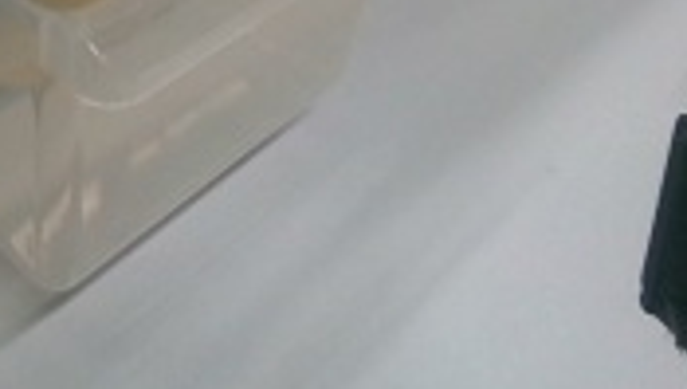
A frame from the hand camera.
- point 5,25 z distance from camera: 5.2 in
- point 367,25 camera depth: 12.8 in
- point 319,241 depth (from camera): 9.7 in
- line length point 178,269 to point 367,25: 5.4 in
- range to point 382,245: 9.9 in
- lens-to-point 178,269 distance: 9.0 in
